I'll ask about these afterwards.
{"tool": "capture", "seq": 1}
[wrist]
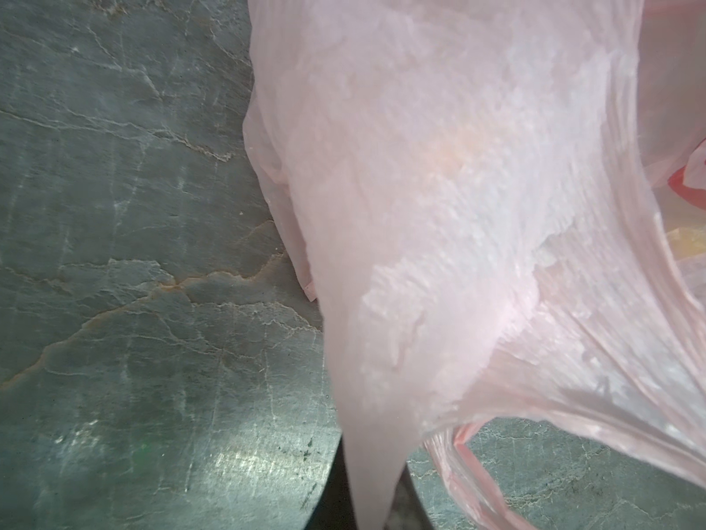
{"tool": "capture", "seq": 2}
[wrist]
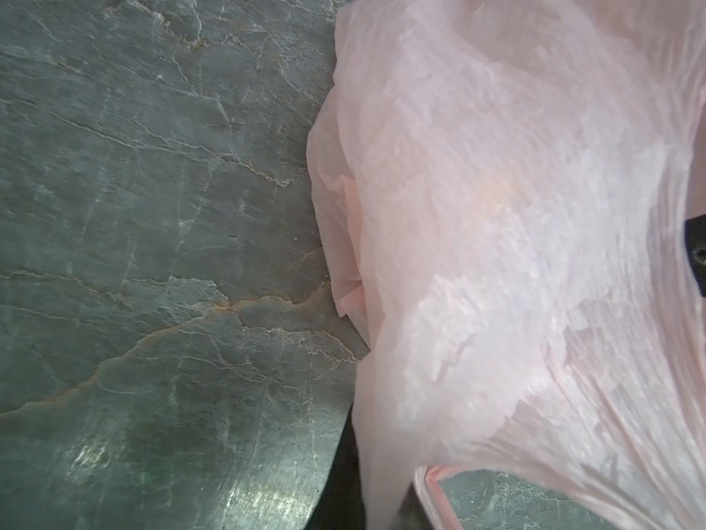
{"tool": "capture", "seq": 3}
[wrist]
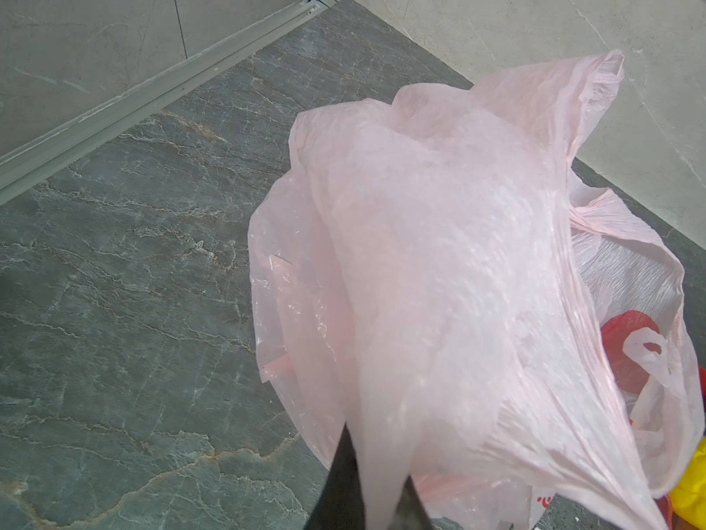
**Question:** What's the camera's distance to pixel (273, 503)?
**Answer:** Around 210 mm.

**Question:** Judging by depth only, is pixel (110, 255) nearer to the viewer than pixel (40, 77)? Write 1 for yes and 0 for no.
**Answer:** 1

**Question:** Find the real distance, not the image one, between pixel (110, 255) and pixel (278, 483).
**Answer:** Around 205 mm.

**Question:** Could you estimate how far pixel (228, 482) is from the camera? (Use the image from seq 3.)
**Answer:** Around 209 mm.

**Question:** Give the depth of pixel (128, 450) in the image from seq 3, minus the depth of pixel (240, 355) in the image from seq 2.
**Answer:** 58 mm.

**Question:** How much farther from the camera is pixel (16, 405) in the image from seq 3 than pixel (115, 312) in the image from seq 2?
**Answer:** 69 mm.

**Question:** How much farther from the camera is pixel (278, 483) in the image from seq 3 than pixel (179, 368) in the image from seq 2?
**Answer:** 79 mm.

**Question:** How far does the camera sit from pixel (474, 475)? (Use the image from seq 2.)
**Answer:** Around 181 mm.

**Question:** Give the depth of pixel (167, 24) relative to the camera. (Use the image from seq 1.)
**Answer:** Around 157 mm.

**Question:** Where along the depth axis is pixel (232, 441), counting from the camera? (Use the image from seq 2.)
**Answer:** Around 139 mm.

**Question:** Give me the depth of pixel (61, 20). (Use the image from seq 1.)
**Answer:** Around 140 mm.

